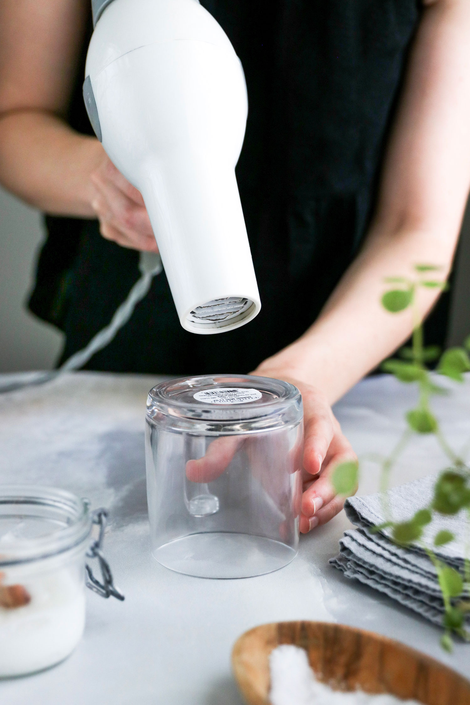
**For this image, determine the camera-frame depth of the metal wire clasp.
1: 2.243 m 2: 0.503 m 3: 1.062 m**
2

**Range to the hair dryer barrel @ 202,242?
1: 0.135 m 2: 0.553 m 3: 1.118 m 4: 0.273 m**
2

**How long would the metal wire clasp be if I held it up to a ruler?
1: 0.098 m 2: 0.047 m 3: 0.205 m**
2

